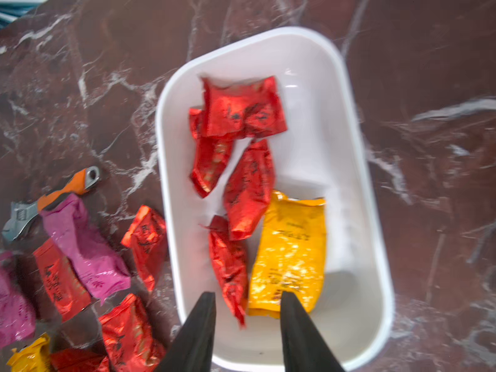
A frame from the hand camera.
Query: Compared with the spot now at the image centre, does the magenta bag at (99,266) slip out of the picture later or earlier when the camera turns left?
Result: Later
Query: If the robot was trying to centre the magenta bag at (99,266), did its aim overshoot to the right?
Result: Yes
